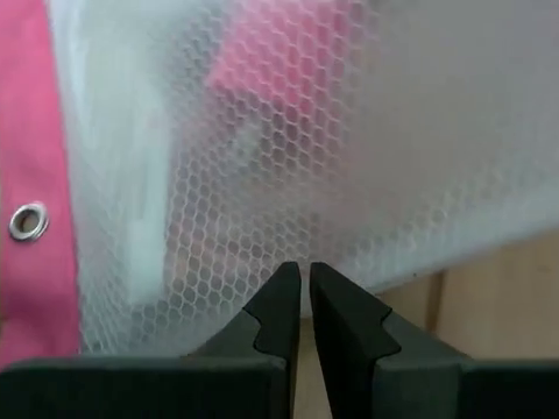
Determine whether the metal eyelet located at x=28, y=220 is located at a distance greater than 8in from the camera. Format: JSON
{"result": false}
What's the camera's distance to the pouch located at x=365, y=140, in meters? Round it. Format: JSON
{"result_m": 0.11}
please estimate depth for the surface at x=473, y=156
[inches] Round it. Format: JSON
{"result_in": 4}
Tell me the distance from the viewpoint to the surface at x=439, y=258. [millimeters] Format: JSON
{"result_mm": 105}
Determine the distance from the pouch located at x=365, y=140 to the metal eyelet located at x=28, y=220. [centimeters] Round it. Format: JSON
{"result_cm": 11}
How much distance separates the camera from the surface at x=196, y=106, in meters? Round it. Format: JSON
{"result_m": 0.12}
